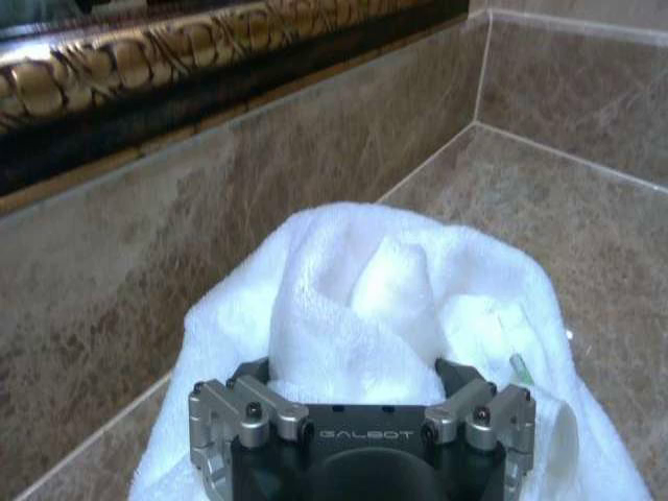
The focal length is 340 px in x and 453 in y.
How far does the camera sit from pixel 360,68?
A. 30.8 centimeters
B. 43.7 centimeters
A
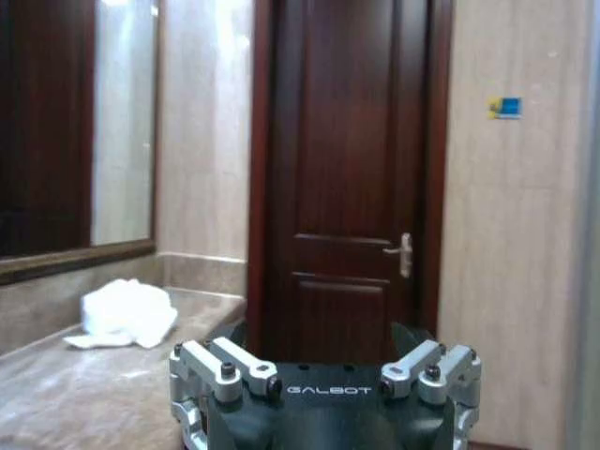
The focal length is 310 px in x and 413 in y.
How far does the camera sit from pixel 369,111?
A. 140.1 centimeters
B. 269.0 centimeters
A
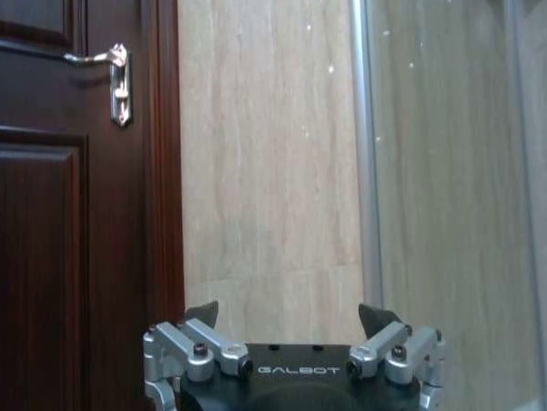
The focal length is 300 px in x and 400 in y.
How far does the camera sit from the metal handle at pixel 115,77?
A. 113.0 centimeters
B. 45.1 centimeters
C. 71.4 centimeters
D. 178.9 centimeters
C
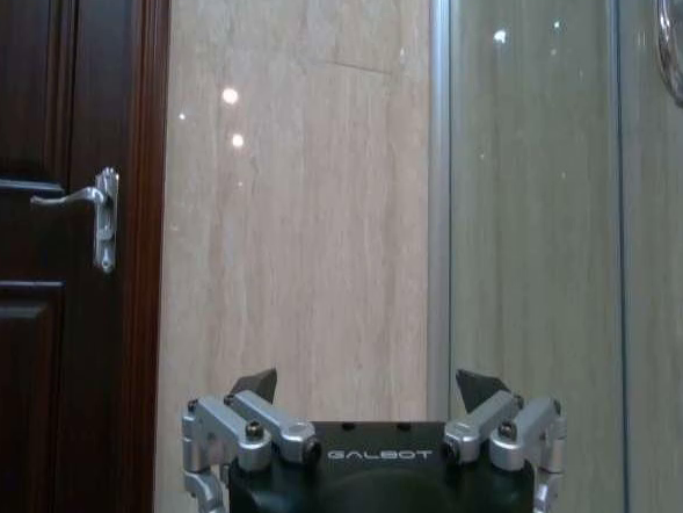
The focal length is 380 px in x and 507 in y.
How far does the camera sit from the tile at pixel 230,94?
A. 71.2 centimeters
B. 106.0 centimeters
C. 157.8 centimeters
A
